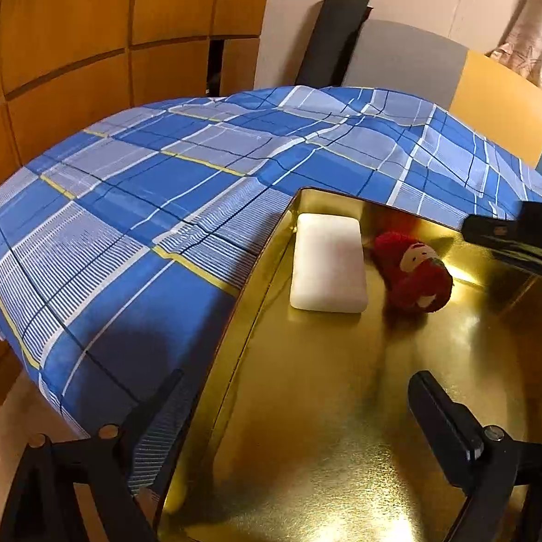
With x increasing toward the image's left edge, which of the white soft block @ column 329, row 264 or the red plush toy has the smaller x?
the red plush toy
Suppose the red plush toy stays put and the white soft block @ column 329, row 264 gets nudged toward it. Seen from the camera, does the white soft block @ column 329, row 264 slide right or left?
right
